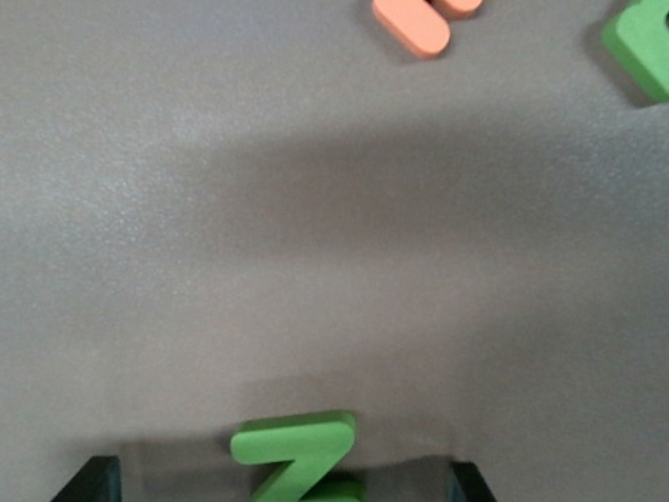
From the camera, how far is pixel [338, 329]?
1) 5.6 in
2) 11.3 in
1
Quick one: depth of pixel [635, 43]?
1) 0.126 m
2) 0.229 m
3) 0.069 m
1
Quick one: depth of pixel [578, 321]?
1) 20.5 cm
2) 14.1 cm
2
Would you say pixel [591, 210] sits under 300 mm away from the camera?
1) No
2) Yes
2
